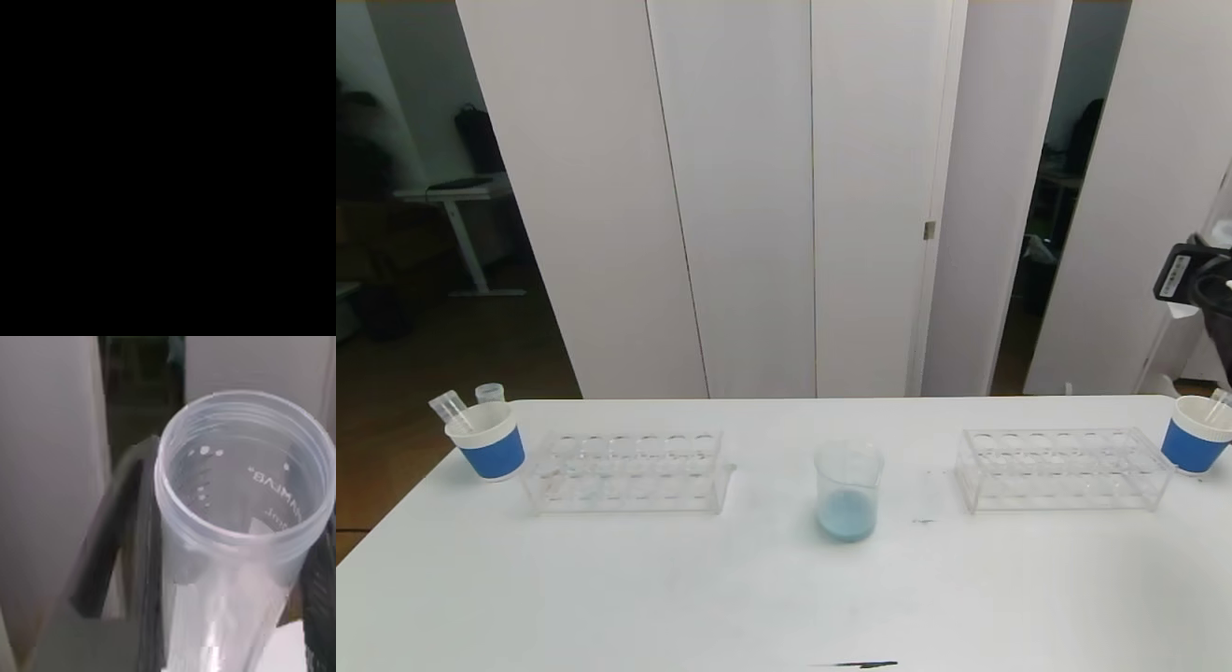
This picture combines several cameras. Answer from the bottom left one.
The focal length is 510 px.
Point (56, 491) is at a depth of 1.046 m.
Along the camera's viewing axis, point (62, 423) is 0.945 m out.
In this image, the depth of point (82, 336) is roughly 0.824 m.
